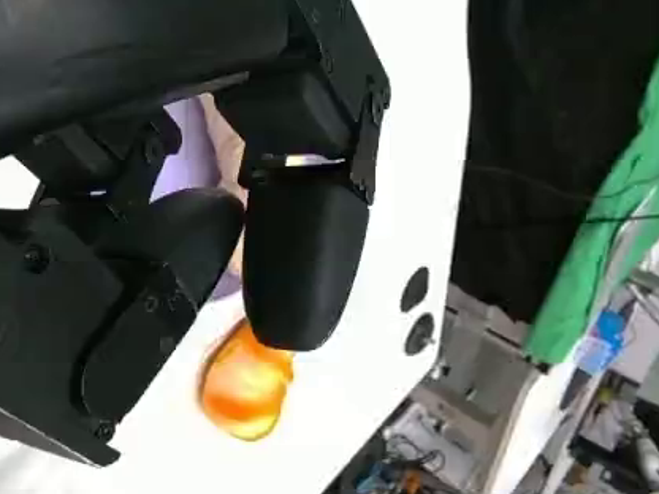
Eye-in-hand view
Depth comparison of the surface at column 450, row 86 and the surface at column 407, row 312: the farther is the surface at column 407, row 312.
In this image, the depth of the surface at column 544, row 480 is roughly 278.8 cm.
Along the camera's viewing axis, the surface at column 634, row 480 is 231.6 cm out.
